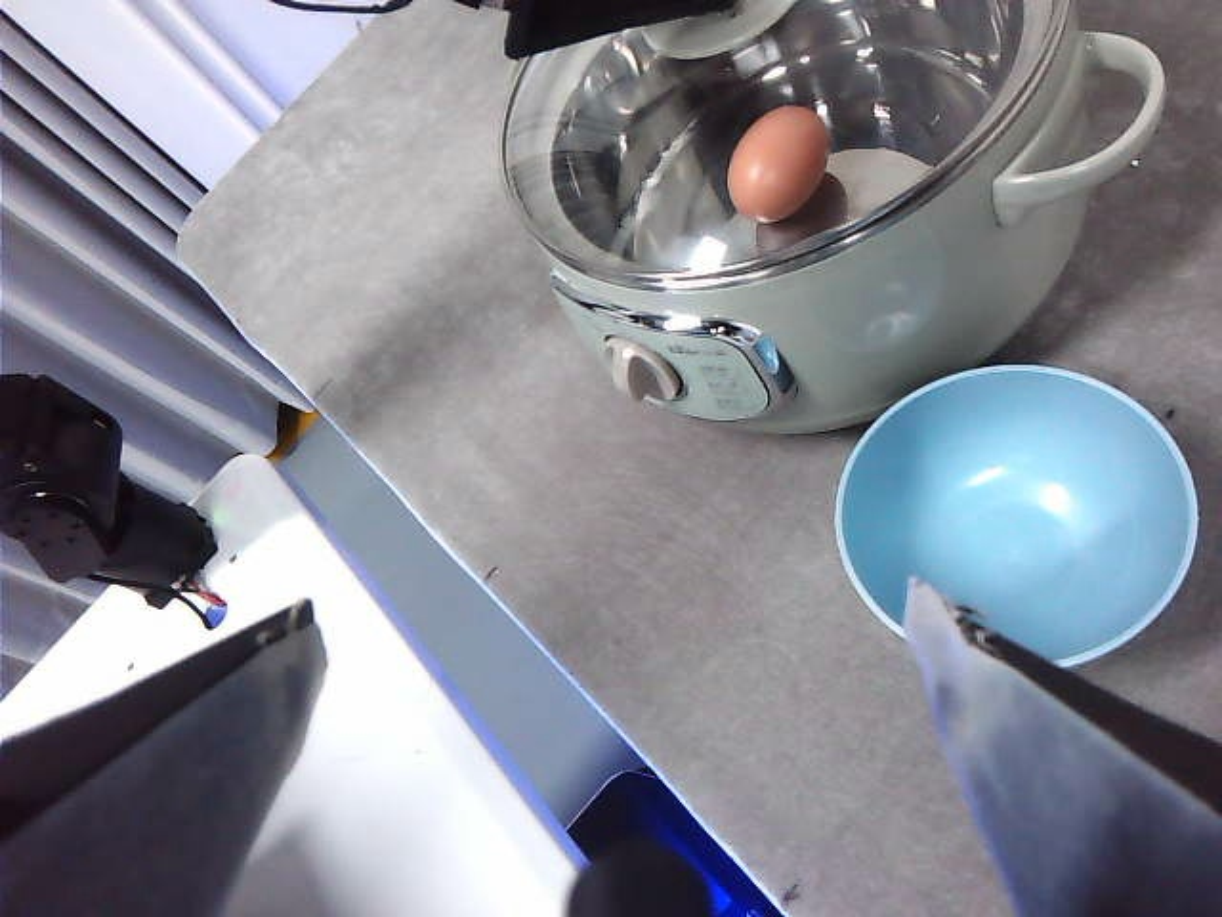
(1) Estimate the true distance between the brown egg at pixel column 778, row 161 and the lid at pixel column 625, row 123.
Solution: about 0.094 m
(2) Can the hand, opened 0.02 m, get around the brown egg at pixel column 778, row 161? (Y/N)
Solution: N
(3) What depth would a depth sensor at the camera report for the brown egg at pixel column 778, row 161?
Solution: about 0.396 m
